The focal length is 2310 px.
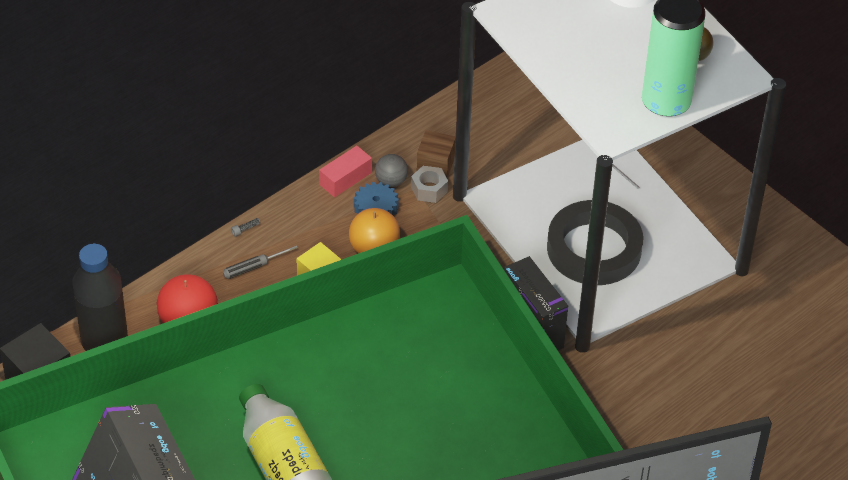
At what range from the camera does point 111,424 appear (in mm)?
2311

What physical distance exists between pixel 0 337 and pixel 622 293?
1134 millimetres

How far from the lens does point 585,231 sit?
2724mm

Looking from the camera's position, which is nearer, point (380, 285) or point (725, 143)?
point (380, 285)

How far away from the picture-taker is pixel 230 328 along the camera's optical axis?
2.577 metres

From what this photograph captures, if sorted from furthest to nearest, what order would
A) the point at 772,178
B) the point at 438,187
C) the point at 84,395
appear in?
the point at 772,178 → the point at 438,187 → the point at 84,395

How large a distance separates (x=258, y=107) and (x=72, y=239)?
1.291ft

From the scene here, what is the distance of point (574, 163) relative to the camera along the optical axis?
2795 millimetres

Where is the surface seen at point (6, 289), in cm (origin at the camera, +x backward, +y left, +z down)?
(-346.6, 62.6, 7.4)

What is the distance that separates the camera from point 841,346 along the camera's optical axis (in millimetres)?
2627

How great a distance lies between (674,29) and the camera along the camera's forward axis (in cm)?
232.6

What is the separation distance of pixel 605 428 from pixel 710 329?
250mm

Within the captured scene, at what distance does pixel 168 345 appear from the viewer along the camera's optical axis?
8.358 feet

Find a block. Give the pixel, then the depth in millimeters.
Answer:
[345,171], 2750 millimeters

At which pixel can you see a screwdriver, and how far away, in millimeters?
(250, 264), 2669 millimeters

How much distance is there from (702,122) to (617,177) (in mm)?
973

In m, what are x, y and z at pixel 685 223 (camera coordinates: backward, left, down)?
(-2.736, -0.310, -0.020)

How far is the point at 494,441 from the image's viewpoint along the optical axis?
2526 mm

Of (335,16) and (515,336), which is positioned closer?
(515,336)
